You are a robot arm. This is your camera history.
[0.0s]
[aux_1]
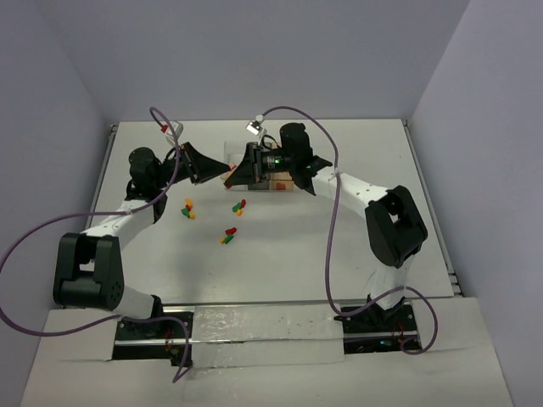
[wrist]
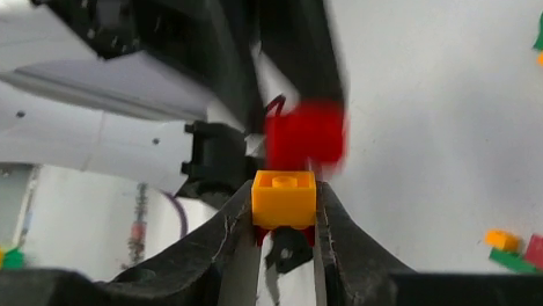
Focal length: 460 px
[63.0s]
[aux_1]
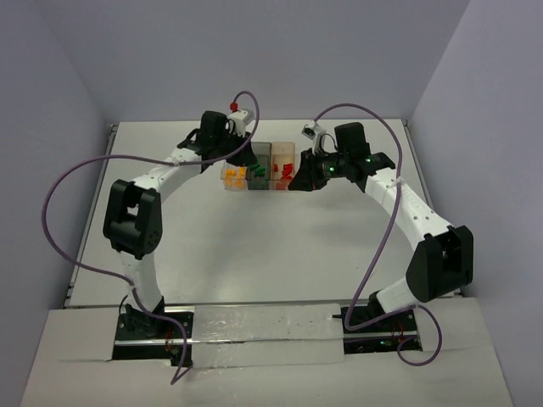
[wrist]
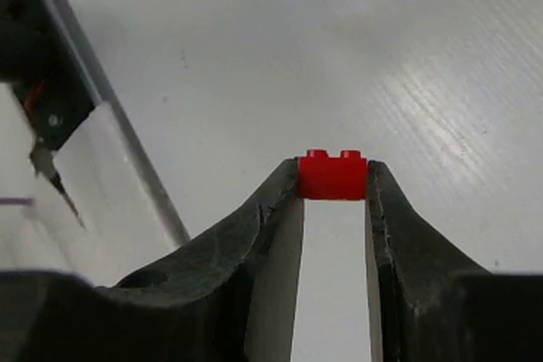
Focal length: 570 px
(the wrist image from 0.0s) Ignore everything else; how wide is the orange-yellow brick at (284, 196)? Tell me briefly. The orange-yellow brick at (284, 196) has a width of 16 millimeters.
